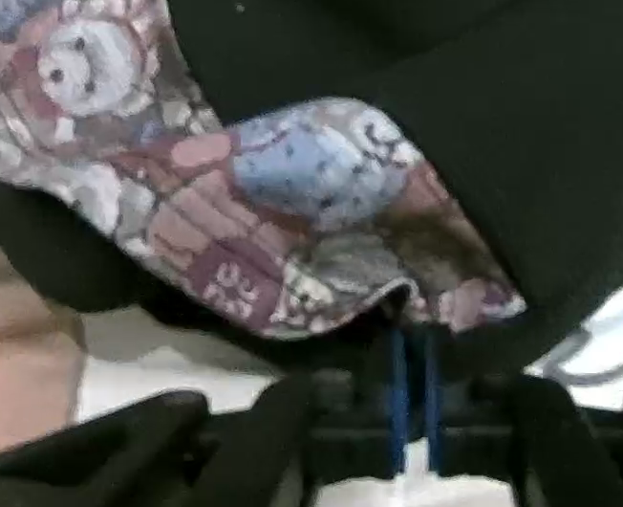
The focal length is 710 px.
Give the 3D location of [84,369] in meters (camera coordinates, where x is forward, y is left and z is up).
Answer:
(0.189, 0.063, -0.033)

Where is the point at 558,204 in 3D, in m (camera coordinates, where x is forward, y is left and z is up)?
(0.197, -0.071, 0.013)

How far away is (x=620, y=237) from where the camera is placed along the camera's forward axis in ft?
0.64

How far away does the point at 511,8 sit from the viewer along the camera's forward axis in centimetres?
21.9

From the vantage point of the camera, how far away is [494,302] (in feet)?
0.62

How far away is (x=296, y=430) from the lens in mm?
95

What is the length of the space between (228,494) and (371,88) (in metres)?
0.16

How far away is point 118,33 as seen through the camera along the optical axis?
0.23 metres

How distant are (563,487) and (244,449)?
3.5 cm

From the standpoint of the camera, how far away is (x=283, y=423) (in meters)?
0.10

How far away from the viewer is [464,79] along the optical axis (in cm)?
21.0

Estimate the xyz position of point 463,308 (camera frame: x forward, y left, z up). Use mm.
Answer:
(189, -41, -15)

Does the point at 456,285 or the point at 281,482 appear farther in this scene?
the point at 456,285

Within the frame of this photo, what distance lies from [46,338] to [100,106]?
7.5 centimetres

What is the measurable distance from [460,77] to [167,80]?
92mm

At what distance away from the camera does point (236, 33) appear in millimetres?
221

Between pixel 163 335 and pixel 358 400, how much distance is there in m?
0.09

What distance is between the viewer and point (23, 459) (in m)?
0.08

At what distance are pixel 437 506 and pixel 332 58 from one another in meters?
0.14
